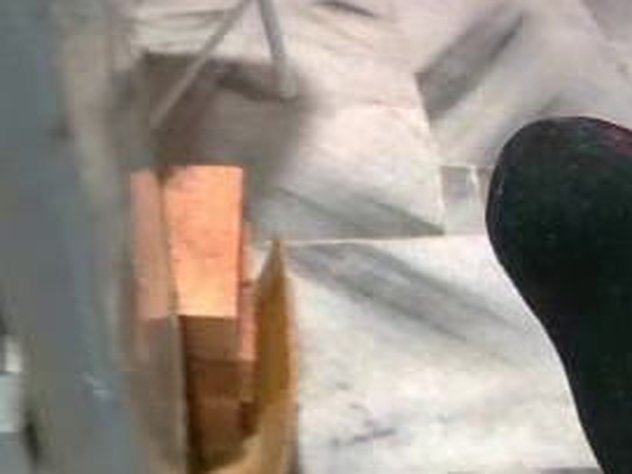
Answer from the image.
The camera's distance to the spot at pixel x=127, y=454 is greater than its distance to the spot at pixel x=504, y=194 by 11.9 inches.
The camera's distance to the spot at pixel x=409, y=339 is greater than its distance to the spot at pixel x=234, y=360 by 7.8 inches.
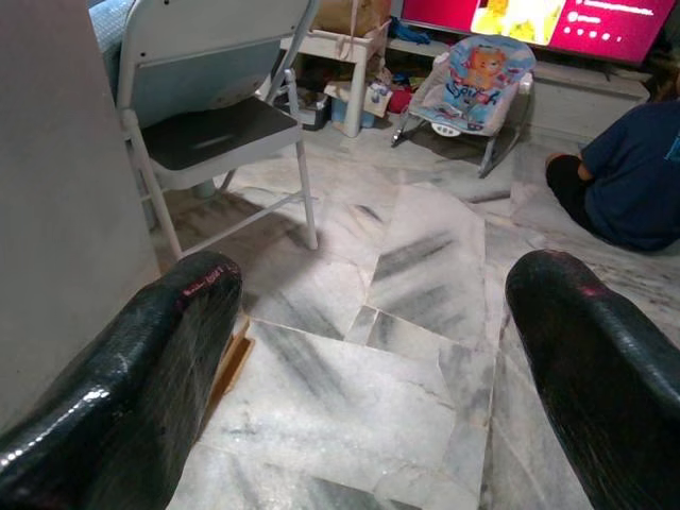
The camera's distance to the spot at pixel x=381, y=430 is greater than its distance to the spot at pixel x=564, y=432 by 30.8 inches.
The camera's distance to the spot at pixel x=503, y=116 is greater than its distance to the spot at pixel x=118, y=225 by 39.1 inches.
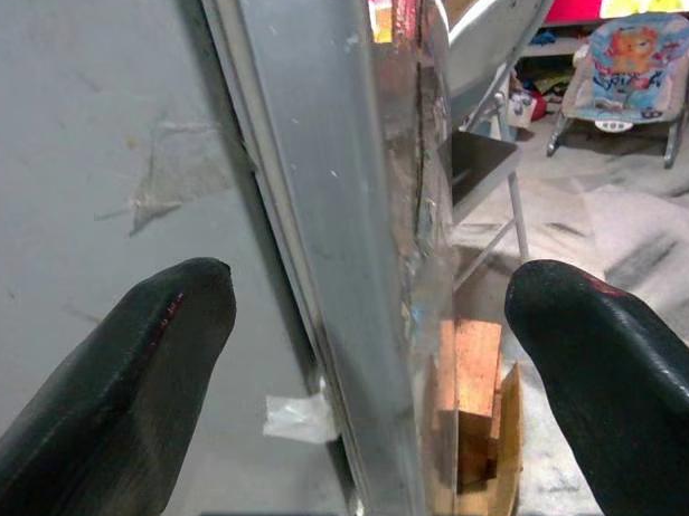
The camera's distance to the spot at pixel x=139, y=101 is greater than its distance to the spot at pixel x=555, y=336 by 1.4 inches.
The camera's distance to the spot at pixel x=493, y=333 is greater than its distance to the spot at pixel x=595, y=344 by 29.4 inches.
